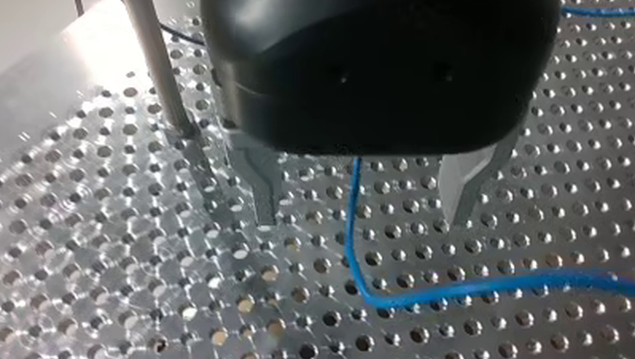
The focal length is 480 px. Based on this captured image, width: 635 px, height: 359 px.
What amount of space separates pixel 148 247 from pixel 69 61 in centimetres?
14.3

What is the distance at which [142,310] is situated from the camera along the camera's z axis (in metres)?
0.24

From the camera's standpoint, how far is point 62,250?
0.833ft

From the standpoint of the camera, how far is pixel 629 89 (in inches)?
12.99

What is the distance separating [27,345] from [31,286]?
1.16 inches

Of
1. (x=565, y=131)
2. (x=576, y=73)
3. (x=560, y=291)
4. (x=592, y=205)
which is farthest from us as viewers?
(x=576, y=73)

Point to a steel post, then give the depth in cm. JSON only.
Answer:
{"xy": [159, 70], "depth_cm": 24.9}

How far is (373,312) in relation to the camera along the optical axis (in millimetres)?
246

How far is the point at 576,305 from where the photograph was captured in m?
0.25

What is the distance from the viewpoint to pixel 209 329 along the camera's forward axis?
0.780 feet

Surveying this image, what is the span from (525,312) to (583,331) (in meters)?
0.03

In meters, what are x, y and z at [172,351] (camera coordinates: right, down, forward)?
(-0.070, 0.083, 0.232)

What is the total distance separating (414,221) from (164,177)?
0.14 m

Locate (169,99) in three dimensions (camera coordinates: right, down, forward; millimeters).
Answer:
(-81, -44, 268)

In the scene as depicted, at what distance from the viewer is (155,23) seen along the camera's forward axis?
22.6 cm

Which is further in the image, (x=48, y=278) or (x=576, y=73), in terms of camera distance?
(x=576, y=73)

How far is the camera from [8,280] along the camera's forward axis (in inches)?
9.63
